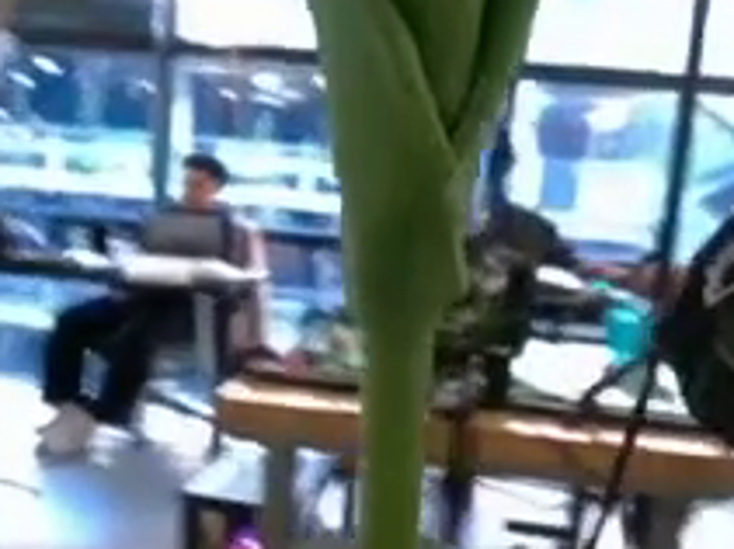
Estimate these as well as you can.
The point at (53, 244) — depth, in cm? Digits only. 406.6
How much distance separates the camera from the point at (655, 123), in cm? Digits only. 484.7
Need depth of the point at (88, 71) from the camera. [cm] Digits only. 473.9
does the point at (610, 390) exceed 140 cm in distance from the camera Yes.
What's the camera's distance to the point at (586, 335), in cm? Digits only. 244.1
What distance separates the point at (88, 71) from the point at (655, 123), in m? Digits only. 2.356
